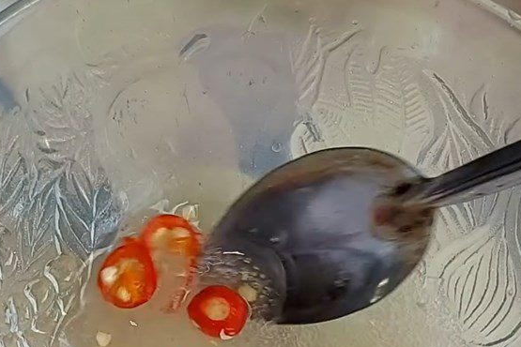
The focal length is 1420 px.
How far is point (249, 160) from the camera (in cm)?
36.6
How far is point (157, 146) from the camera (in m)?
0.364
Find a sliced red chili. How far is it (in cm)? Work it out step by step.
Position in the image: (176, 245)
Edges: (164, 214), (187, 296)
Apparent span = √((187 - 164)² + (296 - 214)²) = 85 px
True span ≈ 2.2 cm
Depth = focal length × true span / apparent span = 1420 × 2.2 / 85 = 36.8 cm
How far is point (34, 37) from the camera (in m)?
0.329
